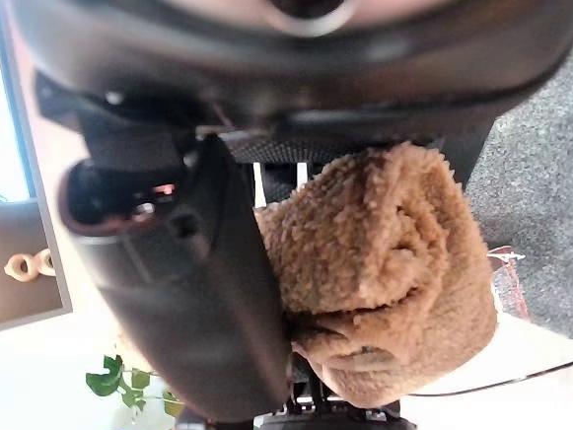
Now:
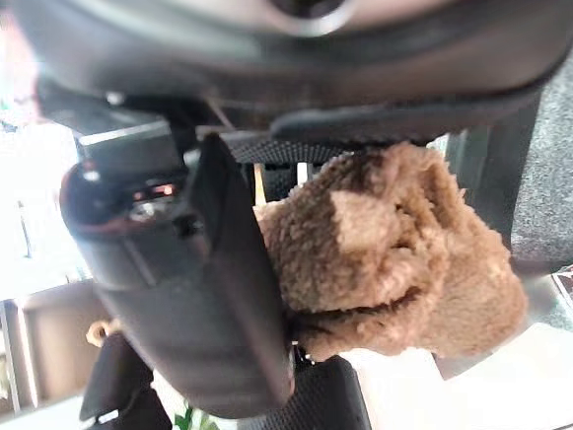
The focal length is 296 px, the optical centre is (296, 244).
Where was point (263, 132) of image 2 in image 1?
on the gripper
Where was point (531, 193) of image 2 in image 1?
[482, 173]
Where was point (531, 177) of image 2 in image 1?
[485, 156]
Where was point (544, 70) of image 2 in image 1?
on the gripper
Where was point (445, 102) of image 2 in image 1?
on the gripper
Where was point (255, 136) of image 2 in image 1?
on the gripper
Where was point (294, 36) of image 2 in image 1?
on the gripper
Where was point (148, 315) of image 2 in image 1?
on the gripper
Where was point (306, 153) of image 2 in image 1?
on the gripper
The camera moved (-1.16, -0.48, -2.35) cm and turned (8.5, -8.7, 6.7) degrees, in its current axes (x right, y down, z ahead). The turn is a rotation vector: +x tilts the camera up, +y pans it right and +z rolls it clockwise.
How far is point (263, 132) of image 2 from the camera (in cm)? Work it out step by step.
In image 1: it moves with the camera, so can't triangulate
Depth ≈ 5.9 cm
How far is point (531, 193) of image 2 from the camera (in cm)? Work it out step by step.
In image 1: (482, 173)
Lens distortion: small
With the camera's turn undone = (482, 173) rotated by (-8.5, 8.7, -6.7) degrees = (536, 187)
Parallax in y = 187 − 193 = -6 px, too small to triangulate
Depth ≈ 54.0 cm
